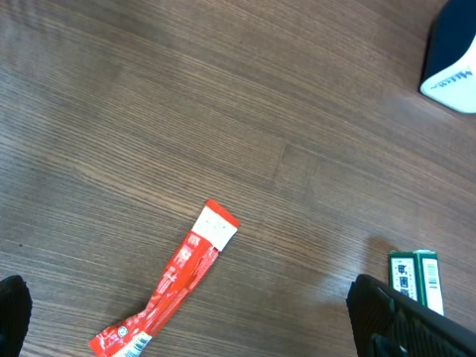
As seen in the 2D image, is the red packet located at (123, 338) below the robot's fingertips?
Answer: Yep
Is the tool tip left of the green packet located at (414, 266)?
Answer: Yep
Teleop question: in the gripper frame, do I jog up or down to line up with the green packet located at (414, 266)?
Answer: down
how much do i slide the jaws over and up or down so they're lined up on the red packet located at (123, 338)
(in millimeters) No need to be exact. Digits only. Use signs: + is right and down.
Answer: (-50, 139)
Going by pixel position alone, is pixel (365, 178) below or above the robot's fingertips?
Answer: Above
